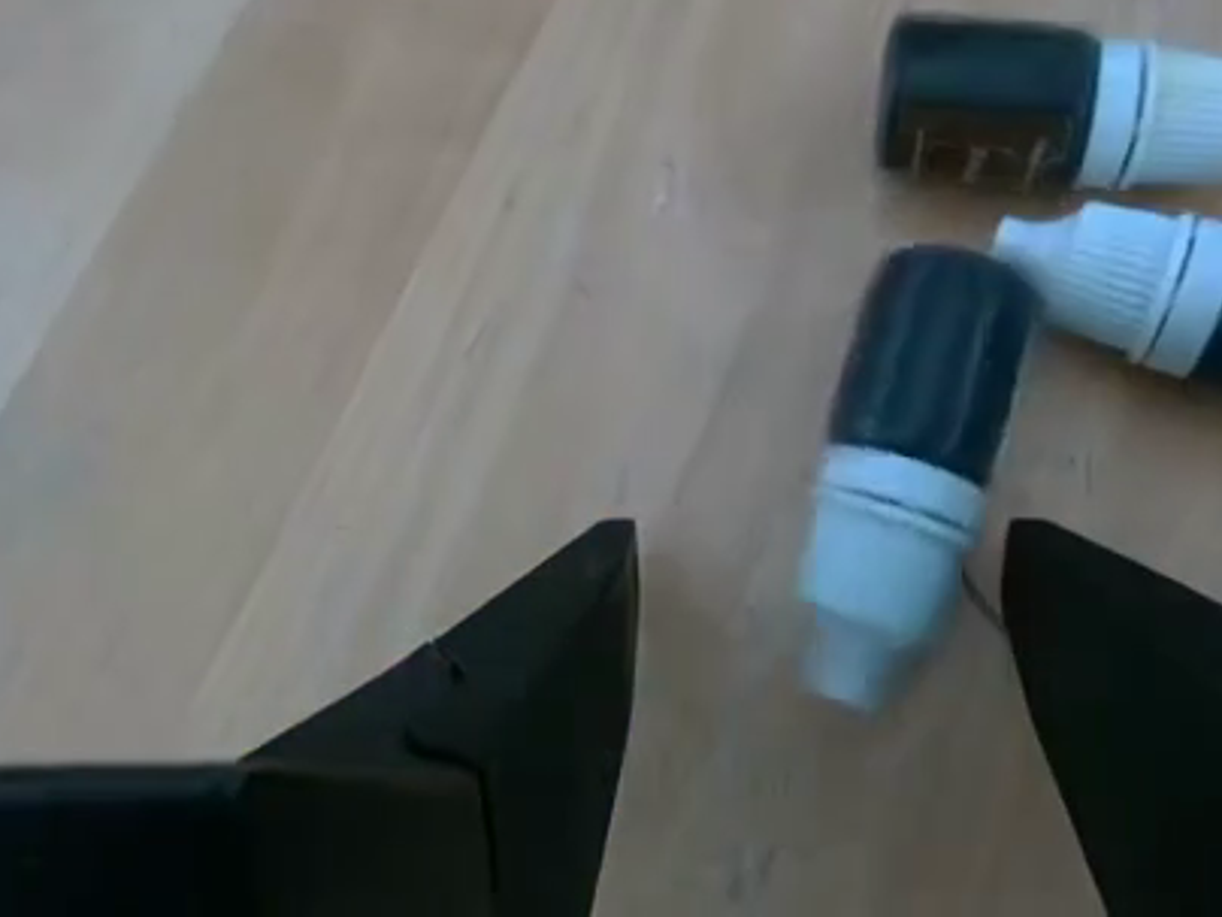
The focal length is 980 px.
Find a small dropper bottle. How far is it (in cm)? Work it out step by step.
Location: (933, 370)
Opposite edges: (844, 701), (965, 251)
Apparent size = √((965 - 844)² + (701 - 251)²) = 466 px
Physical size ≈ 5.0 cm
Distance from the camera = focal length · physical size / apparent size = 980 · 5.0 / 466 = 10.5 cm
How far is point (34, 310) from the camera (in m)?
0.137
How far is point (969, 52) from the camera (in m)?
0.112
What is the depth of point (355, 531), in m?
0.121
